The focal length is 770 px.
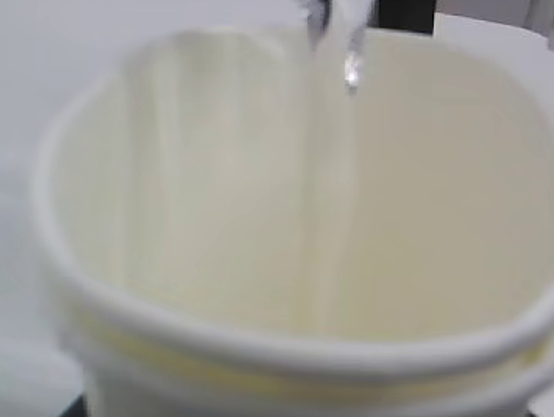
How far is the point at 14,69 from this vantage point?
15.26 inches

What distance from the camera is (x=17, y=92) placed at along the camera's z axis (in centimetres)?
36.9

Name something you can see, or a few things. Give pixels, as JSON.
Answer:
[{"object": "cup", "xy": [314, 391]}]

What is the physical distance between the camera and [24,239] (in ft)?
0.914

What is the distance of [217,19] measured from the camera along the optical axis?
1.567ft

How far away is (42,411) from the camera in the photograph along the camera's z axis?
0.218 m

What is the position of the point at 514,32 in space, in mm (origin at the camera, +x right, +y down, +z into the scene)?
(164, -122, 534)

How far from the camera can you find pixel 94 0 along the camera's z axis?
474mm

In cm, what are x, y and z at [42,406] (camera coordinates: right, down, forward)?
(-6.7, 5.6, 21.9)

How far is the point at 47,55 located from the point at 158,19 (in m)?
0.084

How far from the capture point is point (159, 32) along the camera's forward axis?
451 mm

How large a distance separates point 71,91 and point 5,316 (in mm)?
160

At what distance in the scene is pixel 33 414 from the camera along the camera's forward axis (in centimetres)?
21.6
